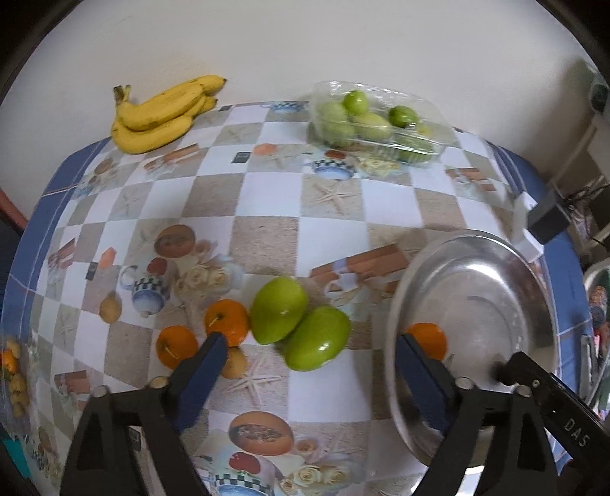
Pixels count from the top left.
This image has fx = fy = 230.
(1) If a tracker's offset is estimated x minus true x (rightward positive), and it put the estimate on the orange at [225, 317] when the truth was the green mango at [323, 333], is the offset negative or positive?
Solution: negative
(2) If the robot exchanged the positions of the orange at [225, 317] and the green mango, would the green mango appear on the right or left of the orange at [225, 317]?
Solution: left
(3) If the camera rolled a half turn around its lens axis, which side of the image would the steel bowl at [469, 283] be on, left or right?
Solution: left
